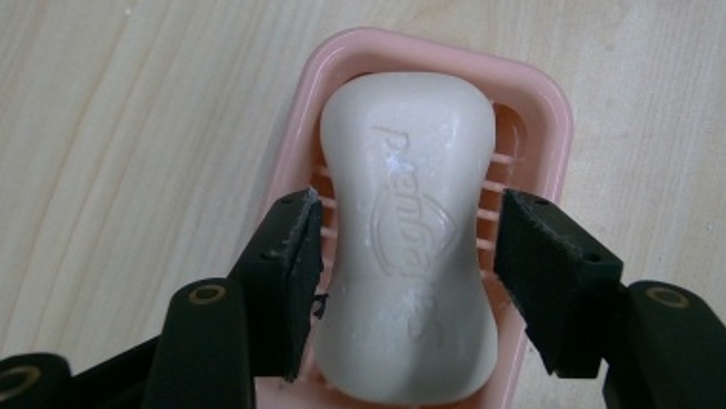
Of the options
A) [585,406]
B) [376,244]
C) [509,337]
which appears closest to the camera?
[376,244]

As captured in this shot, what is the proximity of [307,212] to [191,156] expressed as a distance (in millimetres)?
95

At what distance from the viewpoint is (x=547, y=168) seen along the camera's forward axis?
12.0cm

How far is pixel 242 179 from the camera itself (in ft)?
0.523

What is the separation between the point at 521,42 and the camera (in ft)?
0.516

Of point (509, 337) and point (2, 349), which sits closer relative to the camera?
point (509, 337)

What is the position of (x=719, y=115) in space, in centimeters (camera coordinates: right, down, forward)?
(13.5, -3.4, 15.1)

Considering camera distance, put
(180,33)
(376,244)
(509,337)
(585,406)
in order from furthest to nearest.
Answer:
(180,33)
(585,406)
(509,337)
(376,244)

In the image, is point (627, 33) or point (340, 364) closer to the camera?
point (340, 364)

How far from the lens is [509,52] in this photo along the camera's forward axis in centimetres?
15.7

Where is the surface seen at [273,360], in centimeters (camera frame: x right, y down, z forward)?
(-1.6, 2.7, 7.3)

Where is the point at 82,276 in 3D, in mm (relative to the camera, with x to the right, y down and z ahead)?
(-107, 28, 160)

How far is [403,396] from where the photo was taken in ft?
0.353

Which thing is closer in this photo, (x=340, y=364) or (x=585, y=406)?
(x=340, y=364)

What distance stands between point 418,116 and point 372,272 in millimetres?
42

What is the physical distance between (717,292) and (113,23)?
0.833ft

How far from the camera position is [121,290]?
0.159m

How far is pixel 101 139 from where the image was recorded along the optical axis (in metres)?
0.164

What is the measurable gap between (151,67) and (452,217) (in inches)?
5.55

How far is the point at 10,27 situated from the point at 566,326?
0.226m

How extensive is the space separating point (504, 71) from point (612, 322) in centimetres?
8.3

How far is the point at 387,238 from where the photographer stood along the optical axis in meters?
0.092

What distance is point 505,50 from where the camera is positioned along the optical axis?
15.7 cm
